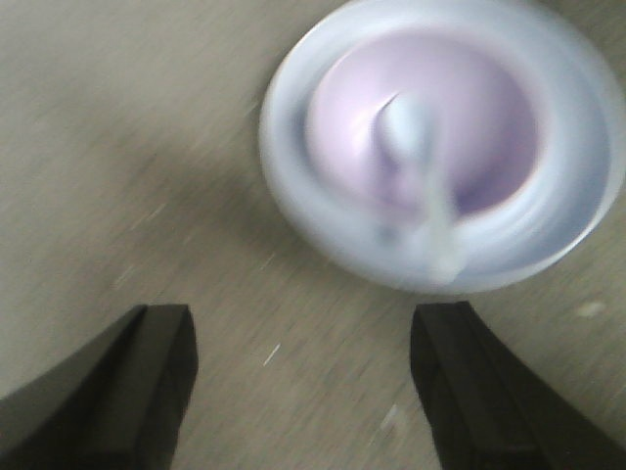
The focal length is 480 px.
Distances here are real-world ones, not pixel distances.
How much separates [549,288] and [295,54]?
23.2cm

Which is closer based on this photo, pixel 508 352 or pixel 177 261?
pixel 508 352

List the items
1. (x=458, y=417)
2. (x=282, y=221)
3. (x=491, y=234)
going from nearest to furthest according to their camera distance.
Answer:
(x=458, y=417) < (x=491, y=234) < (x=282, y=221)

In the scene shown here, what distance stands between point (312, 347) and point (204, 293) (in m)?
0.084

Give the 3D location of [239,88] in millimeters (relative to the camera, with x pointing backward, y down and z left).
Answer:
(-378, -100, 48)

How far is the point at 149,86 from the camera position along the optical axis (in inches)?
15.48

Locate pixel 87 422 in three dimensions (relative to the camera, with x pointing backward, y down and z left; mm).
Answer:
(-76, 32, 33)

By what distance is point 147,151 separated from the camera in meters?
0.376

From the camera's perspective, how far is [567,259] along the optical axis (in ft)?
1.033

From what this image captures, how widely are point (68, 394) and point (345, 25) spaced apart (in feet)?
1.102

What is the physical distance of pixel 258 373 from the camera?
0.319 m

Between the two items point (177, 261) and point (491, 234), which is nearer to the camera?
point (491, 234)

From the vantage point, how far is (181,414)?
0.101m

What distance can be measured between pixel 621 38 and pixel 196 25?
12.87 inches

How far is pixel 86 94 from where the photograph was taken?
401 millimetres

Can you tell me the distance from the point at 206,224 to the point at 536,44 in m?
0.263

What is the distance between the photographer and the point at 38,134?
0.396m

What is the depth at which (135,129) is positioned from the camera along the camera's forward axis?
1.258ft

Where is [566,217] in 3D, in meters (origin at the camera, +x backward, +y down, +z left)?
(-0.298, 0.001, -0.163)

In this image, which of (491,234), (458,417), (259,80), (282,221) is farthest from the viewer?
(259,80)

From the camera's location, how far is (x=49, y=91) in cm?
40.7

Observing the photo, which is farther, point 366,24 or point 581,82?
point 366,24

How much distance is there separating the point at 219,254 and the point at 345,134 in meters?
0.122
